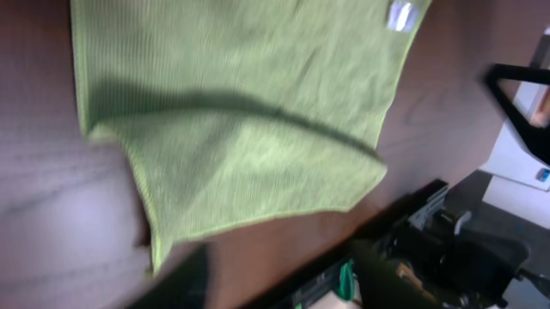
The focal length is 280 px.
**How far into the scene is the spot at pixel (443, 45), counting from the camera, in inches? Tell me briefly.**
Depth: 14.6 inches.

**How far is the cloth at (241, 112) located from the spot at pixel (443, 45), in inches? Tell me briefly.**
Estimated: 12.5 inches.

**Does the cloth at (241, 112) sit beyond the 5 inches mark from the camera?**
Yes

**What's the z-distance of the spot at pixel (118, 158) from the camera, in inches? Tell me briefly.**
Somewhere near 6.6 inches.

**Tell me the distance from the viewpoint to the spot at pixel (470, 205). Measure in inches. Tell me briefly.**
I'd say 118.6 inches.

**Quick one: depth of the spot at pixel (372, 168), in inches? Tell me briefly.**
14.4 inches from the camera.

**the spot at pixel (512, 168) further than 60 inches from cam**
Yes

